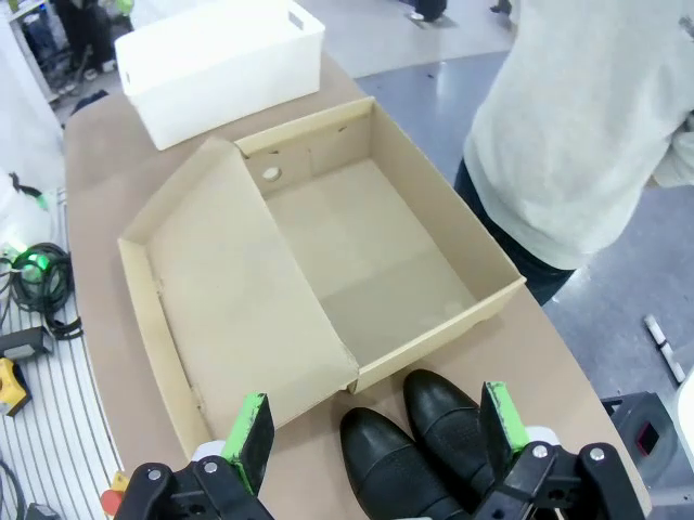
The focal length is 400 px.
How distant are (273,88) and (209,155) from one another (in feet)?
0.776

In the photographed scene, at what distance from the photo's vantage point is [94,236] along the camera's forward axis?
1.824 feet

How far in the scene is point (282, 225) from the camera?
53.7cm

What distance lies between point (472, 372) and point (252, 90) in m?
0.532

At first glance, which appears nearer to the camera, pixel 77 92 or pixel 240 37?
pixel 240 37

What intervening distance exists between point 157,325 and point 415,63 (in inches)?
87.85

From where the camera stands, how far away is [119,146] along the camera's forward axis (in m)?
0.648

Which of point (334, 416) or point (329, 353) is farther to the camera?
point (334, 416)

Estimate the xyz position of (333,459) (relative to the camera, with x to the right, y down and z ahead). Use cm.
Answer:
(-0.2, 20.4, 40.0)

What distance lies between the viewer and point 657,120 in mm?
311

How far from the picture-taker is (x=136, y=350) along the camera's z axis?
46.9 centimetres

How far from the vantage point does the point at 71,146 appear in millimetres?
673

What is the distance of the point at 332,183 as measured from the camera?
567 mm

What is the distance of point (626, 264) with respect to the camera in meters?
1.421

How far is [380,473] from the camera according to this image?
0.356 m

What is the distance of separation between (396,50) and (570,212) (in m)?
2.118

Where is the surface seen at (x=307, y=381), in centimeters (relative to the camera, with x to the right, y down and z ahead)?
(-2.5, 9.7, 34.2)

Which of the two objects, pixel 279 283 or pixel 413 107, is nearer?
pixel 279 283

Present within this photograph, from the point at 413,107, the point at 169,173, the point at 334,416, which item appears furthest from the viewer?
the point at 413,107

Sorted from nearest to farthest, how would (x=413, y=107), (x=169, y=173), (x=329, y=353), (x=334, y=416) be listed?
(x=329, y=353), (x=334, y=416), (x=169, y=173), (x=413, y=107)

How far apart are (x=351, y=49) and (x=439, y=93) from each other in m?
0.661

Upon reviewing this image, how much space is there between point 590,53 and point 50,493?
974mm

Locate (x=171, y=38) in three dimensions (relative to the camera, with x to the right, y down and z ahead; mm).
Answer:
(-333, -479, 659)
